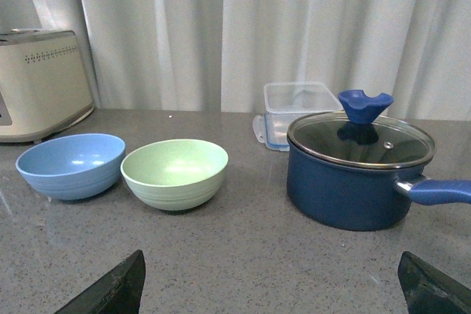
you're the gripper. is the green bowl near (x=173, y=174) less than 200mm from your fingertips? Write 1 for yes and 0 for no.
0
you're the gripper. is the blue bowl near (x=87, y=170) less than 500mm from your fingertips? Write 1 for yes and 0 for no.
1
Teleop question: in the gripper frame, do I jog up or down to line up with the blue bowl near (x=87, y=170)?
down
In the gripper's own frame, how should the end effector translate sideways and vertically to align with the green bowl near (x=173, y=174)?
left by 103mm, down by 131mm
